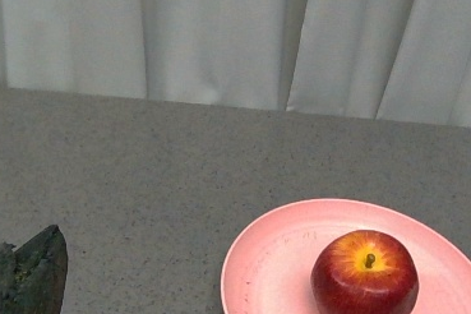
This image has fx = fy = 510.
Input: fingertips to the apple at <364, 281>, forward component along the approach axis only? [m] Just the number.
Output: 0.195
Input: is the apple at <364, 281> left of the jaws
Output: No
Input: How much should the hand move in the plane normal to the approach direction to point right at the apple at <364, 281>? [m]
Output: 0.091 right, 0.203 down
